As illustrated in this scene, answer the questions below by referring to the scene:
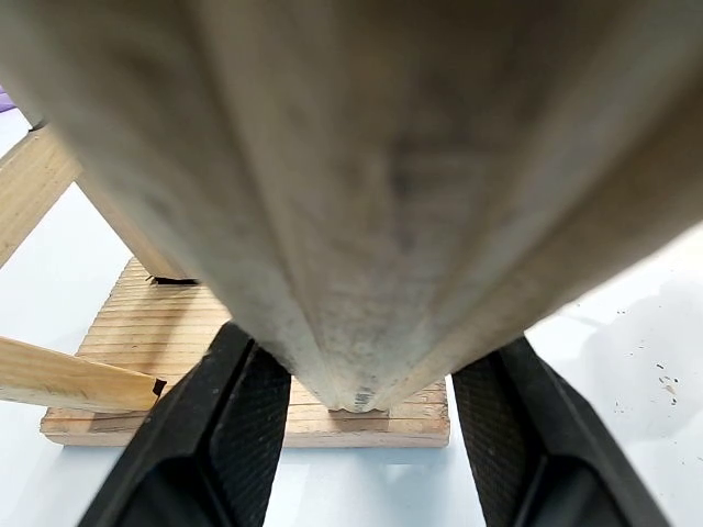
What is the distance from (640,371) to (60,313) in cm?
41.0

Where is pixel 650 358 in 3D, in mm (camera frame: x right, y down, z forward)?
(186, 48, 212)

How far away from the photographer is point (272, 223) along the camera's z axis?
1.62 inches

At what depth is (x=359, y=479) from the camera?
0.162m

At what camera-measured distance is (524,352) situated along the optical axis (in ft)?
0.222

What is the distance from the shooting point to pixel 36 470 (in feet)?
0.619

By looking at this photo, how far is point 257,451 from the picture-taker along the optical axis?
0.223ft

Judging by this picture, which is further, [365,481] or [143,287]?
[143,287]

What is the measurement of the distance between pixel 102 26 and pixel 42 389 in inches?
5.96

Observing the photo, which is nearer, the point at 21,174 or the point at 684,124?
the point at 684,124

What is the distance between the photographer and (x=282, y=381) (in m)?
0.081

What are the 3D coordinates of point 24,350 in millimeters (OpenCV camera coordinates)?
(-123, 25, 121)

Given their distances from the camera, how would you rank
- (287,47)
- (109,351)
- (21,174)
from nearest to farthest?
1. (287,47)
2. (21,174)
3. (109,351)

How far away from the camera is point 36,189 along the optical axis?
0.433ft

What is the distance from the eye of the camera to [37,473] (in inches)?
7.40

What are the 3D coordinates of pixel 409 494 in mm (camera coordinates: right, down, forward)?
(24, 100, 158)

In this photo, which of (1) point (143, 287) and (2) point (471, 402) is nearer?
(2) point (471, 402)

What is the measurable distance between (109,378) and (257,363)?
13.1 centimetres

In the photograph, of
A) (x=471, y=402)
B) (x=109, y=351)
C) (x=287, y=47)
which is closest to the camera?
(x=287, y=47)

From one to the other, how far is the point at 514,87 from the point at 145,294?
243mm

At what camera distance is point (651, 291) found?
9.38 inches

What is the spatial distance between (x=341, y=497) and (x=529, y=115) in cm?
17.4

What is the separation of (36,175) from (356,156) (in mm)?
165
